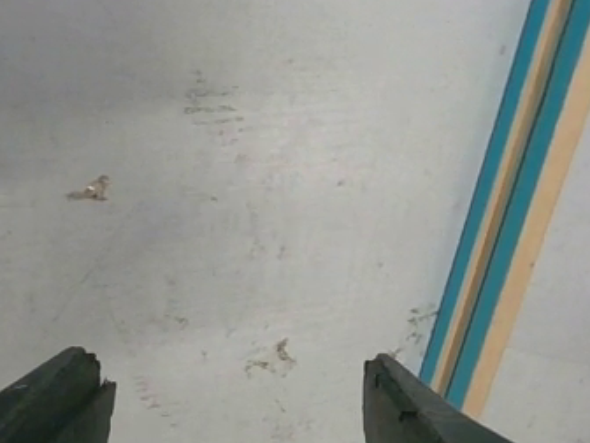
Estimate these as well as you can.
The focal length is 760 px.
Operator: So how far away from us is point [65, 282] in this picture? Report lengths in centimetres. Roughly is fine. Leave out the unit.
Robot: 20
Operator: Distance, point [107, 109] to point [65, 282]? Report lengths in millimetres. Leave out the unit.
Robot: 48
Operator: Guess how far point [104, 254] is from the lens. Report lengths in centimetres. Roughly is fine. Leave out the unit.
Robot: 20
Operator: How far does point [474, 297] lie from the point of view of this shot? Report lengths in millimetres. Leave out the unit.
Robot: 290
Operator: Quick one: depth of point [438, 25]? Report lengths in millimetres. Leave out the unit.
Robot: 238
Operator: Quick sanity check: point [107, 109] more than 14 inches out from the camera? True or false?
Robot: False
